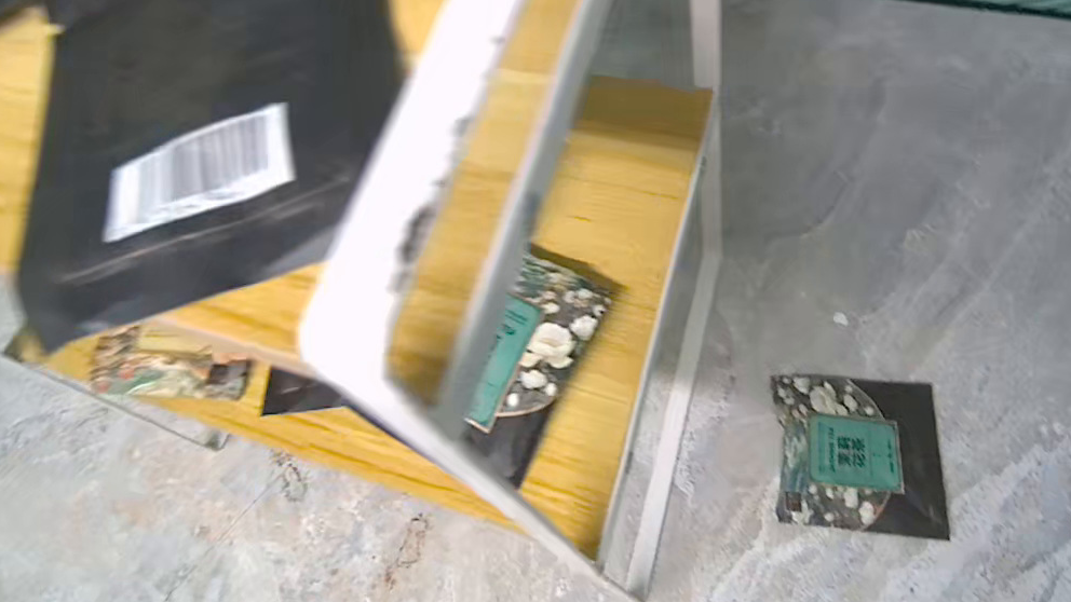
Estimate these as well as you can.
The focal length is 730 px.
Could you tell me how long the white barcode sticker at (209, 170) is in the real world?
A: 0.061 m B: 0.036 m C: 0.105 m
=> B
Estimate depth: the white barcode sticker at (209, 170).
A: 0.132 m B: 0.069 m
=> A
